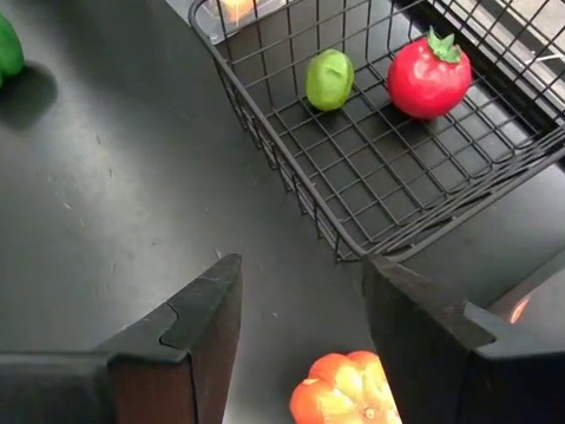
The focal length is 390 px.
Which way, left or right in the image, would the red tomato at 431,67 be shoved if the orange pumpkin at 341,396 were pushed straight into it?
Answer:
Right
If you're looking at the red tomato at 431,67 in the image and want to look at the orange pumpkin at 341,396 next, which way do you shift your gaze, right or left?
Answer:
Left
